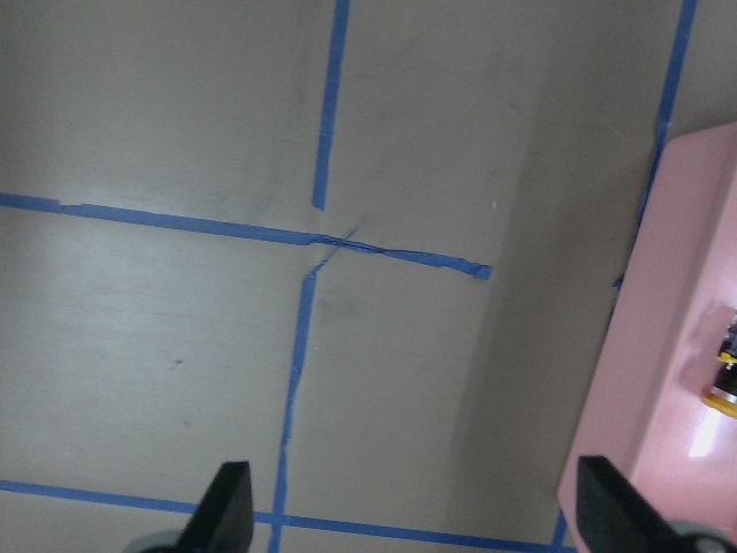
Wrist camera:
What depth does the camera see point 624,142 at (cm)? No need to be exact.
38 cm from the camera.

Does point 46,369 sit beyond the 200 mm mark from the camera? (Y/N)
Y

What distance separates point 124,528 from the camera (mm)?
The camera is 446 mm from point 124,528.

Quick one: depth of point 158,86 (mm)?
I'd say 371 mm.

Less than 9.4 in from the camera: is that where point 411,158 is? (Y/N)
N

